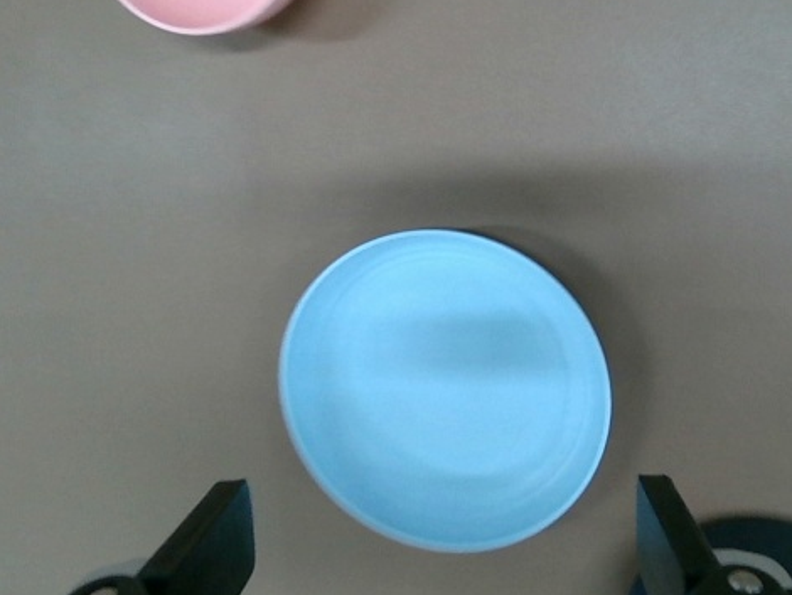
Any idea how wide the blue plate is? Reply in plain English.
Width-wise, the blue plate comes in at 20.3 cm.
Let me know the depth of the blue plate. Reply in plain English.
In this image, the depth of the blue plate is roughly 41.2 cm.
